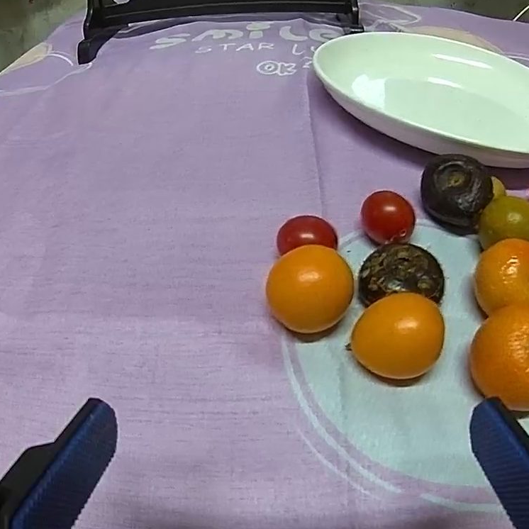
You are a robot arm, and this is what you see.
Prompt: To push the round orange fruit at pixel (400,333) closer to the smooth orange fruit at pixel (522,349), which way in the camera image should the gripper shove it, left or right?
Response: Right

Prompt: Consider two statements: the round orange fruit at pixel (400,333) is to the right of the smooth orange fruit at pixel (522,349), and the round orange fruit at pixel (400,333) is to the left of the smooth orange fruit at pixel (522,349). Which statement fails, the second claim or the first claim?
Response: The first claim

